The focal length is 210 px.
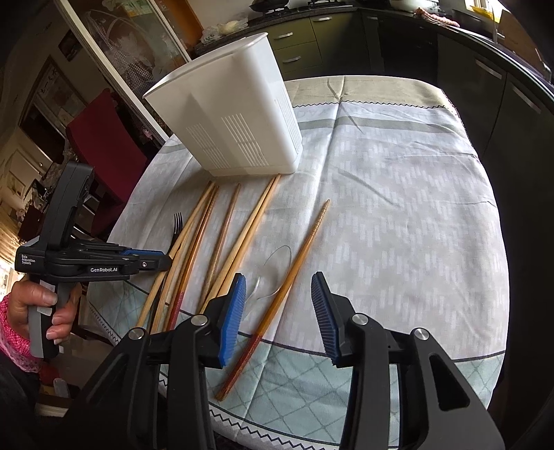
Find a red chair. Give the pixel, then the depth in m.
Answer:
[104,138], 0.750 m

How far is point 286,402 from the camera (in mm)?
135

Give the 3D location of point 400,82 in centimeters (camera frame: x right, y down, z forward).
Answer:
(24.0, -28.1, 28.5)

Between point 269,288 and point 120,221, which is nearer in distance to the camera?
point 269,288

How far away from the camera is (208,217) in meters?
0.26

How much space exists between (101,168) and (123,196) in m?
0.21

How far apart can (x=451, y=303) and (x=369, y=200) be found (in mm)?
129

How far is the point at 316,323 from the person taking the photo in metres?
0.16

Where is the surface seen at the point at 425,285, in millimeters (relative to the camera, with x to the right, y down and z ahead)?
(127, 48, 144)

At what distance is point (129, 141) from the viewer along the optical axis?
0.98 m

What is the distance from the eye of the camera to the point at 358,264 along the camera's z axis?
17.4cm

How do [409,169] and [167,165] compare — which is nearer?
[409,169]

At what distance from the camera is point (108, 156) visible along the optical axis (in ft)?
2.63

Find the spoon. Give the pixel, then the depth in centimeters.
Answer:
(277, 263), 20.2 centimeters

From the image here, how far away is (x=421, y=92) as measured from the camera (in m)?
0.26

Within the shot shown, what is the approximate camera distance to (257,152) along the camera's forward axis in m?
0.23

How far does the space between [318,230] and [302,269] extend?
0.136 feet

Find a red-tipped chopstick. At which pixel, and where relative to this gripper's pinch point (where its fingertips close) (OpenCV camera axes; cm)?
[294, 273], offset (1.6, 0.4, 5.8)

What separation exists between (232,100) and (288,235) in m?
0.14

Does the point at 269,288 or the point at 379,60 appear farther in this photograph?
the point at 379,60
